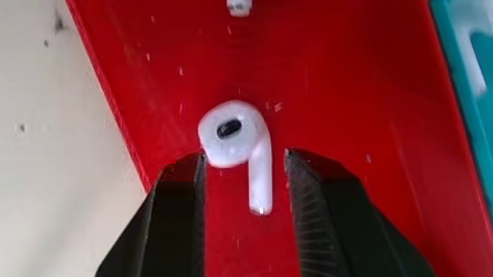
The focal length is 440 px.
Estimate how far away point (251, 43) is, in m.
0.14
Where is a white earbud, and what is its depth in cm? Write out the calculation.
Location: (233, 132)
Endpoints: (221, 105), (268, 213)
Size in the image = √((268 - 221)² + (213 - 105)²) = 118 px
True size ≈ 3.6 cm
Depth = focal length × true size / size in the image = 440 × 3.6 / 118 = 13.4 cm
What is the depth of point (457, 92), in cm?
11.0
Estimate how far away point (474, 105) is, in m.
0.11
